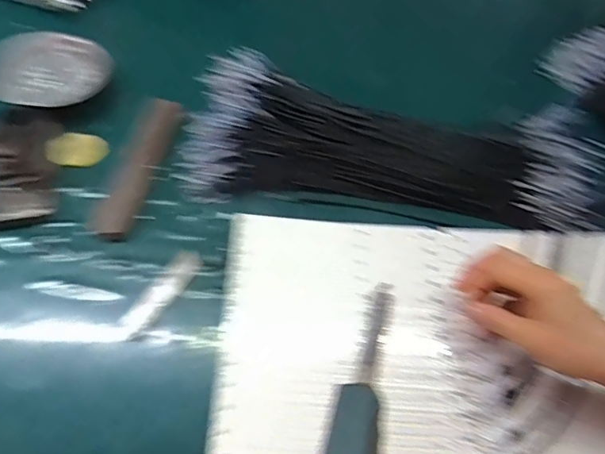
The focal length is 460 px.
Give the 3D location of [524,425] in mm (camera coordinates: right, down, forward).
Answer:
(186, 166, 392)

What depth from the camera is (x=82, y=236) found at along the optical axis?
484 millimetres

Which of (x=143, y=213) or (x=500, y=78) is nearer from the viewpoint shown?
(x=143, y=213)

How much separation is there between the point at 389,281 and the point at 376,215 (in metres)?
0.110

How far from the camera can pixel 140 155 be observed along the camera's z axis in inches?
21.28

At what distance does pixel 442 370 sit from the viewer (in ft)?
1.347

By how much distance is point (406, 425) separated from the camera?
382mm

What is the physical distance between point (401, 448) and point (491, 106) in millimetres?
620

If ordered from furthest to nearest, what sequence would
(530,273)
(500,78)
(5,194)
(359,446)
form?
(500,78)
(5,194)
(530,273)
(359,446)

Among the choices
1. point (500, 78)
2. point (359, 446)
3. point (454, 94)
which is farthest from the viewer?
point (454, 94)

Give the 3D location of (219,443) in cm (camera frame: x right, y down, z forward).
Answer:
(-6.5, 16.9, 35.8)

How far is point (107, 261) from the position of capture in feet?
1.548

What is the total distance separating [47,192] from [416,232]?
16.13 inches

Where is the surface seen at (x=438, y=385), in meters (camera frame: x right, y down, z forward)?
(0.118, 0.137, 0.403)

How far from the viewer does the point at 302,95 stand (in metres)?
0.551

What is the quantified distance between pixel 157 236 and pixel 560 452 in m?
0.424

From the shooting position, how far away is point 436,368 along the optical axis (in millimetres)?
411

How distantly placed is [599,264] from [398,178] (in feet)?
0.743

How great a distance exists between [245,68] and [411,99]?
0.423 meters

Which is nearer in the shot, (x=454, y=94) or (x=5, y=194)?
(x=5, y=194)

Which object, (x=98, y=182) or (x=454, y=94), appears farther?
(x=454, y=94)

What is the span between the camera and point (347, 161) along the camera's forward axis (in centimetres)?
53.8

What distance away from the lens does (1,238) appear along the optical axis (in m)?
0.470
